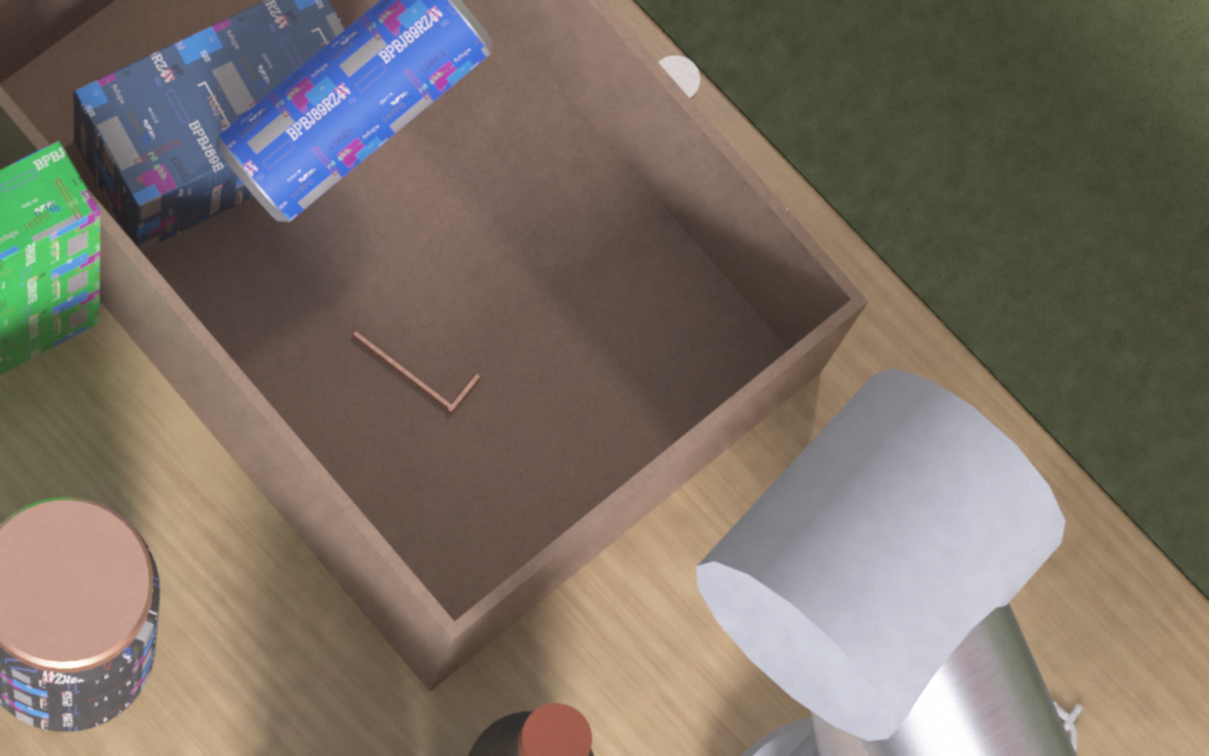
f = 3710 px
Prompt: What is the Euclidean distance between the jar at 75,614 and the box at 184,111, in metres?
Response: 0.28 metres

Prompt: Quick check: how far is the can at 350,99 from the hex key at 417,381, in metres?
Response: 0.17 metres

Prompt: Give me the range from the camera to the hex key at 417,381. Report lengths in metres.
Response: 1.84 metres

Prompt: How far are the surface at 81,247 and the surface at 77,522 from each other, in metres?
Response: 0.13 metres

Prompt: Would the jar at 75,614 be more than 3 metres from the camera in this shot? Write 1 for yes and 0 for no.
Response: 0

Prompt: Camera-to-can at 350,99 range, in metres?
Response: 1.74 metres

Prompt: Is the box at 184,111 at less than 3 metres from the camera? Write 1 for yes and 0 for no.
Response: 1

